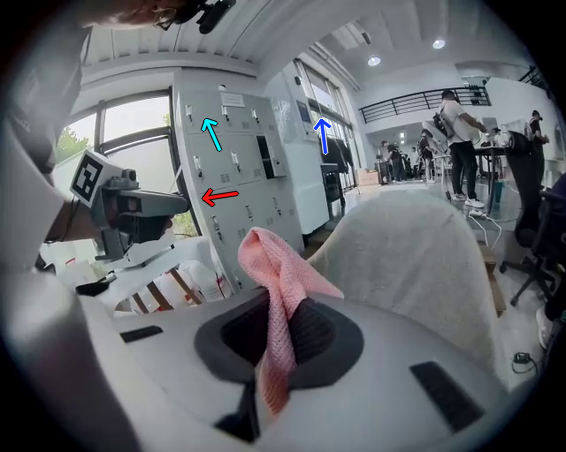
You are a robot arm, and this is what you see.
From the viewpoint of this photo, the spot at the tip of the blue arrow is 287.6 cm away.
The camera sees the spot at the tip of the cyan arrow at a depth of 76.8 cm.
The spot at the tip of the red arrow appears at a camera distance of 83.4 cm.
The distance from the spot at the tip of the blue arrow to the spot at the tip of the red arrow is 357.6 cm.
